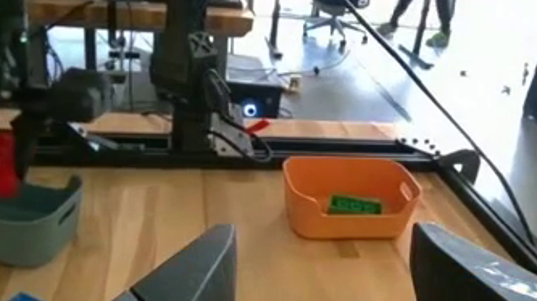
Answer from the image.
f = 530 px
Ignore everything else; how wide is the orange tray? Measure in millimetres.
154 mm

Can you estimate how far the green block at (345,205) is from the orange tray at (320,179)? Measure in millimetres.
49 mm

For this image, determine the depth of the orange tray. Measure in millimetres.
655 mm

